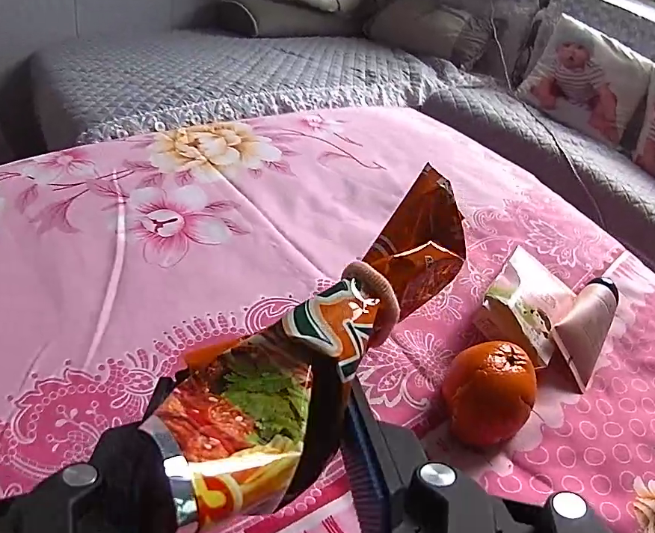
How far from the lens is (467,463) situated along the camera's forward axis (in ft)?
0.731

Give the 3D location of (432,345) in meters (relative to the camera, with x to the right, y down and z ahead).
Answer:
(0.068, 0.050, 0.288)

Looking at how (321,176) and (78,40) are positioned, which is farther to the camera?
(78,40)

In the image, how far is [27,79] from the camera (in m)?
1.323

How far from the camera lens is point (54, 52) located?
1.217 metres

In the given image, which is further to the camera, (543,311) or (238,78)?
(238,78)

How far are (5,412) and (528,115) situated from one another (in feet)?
4.527

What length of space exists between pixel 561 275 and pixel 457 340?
14.2 centimetres

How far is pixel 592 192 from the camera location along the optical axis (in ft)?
3.097

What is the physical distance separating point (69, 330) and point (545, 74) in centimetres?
154.1

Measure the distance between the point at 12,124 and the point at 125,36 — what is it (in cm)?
54.7

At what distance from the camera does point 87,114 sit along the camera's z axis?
79.6cm

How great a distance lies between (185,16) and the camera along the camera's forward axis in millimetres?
1615

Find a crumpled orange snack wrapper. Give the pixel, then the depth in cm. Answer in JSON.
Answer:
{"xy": [253, 383], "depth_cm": 9.7}

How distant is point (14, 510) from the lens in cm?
5.8

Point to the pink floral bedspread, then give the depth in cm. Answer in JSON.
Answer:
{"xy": [22, 323], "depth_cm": 23.8}

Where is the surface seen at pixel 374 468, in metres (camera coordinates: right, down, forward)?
(0.010, 0.040, 0.085)

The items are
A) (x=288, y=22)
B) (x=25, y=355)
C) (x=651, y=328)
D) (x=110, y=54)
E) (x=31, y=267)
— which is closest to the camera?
(x=25, y=355)

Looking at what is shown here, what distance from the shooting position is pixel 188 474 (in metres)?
0.071
